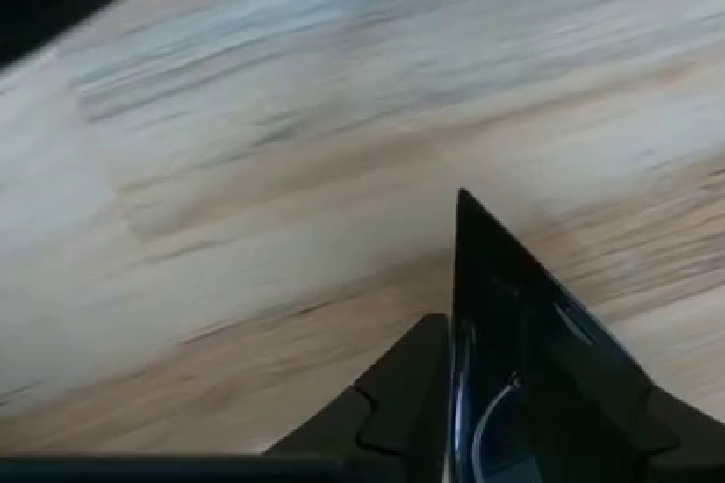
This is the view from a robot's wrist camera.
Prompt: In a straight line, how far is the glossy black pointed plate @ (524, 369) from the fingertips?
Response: 1.1 cm

